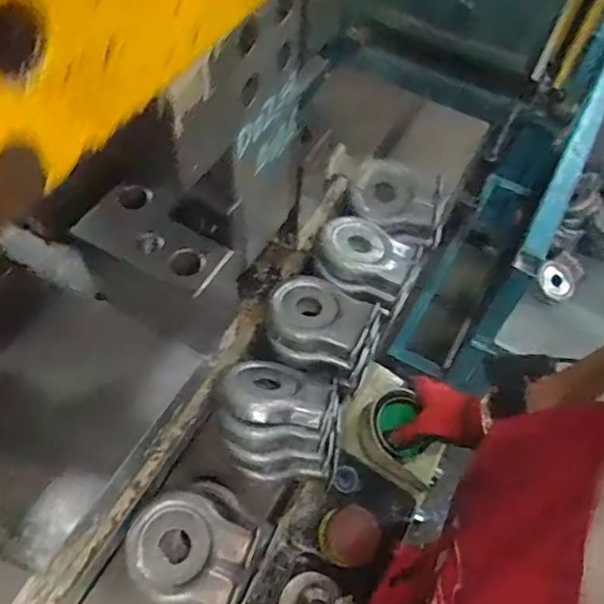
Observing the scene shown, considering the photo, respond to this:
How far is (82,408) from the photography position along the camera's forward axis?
516 millimetres

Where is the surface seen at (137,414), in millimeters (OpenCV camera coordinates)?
(-150, 102, 523)

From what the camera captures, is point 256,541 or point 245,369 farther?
point 245,369

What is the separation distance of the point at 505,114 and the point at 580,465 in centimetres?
142.8

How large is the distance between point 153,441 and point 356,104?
640mm

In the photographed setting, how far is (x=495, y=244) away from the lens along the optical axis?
183.7 centimetres

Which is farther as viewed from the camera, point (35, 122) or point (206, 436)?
point (206, 436)

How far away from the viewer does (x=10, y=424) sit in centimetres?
49.8

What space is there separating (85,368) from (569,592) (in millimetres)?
434

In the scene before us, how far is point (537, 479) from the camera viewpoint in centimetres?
27.5

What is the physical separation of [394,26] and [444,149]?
0.848 meters

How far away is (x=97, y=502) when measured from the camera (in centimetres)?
48.6

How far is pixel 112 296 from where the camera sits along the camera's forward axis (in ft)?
1.847

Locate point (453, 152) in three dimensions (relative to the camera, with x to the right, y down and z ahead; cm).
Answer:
(26.6, -26.2, 99.9)

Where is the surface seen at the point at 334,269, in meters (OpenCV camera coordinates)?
(0.038, -0.038, 0.670)

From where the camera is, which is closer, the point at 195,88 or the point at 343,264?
the point at 195,88

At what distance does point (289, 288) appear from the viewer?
25.43 inches

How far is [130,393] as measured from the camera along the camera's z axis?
1.737 ft

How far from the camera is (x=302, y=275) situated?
2.171 ft

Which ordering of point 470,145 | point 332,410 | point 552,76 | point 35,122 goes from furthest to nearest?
point 470,145
point 552,76
point 332,410
point 35,122

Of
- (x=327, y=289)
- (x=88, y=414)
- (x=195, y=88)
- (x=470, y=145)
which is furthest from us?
(x=470, y=145)

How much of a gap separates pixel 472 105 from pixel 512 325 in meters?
0.690

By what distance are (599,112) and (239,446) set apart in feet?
2.843
